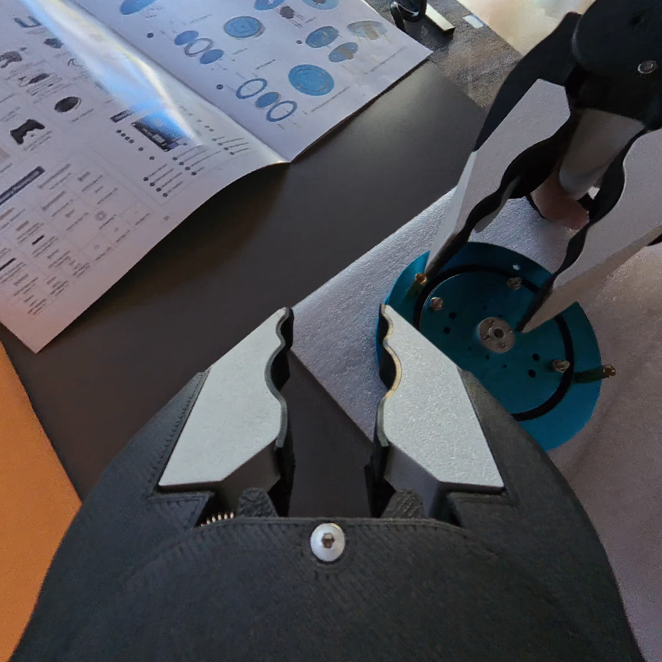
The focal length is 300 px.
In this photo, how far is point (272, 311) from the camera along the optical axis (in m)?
0.18

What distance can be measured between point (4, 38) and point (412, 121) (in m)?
0.31

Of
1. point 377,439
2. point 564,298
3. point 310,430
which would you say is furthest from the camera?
point 310,430

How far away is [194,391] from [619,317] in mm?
261

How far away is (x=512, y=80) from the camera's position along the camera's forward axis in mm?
145

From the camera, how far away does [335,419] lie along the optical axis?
163 mm

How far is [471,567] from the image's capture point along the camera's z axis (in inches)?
1.81

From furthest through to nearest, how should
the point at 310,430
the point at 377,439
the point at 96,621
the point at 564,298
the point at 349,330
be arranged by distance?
1. the point at 349,330
2. the point at 310,430
3. the point at 564,298
4. the point at 377,439
5. the point at 96,621

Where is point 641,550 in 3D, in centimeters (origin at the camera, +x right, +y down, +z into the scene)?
(16.0, 11.3, 14.7)

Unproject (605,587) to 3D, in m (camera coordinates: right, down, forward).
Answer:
(0.044, 0.042, 0.046)

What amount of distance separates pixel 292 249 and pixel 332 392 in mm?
100

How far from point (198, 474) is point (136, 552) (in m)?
0.02

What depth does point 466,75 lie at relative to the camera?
1473mm

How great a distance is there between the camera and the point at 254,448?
0.07m

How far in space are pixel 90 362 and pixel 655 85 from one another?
0.29 meters

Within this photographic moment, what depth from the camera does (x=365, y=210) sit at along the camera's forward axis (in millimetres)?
218

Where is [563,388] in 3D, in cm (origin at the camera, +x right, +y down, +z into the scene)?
(12.2, 3.0, 15.2)

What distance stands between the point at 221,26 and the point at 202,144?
15.5cm

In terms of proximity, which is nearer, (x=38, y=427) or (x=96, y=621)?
(x=96, y=621)

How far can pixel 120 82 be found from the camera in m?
0.22

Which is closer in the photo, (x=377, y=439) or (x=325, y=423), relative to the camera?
(x=377, y=439)

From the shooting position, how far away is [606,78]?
129 millimetres

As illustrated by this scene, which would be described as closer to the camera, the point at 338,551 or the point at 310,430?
the point at 338,551
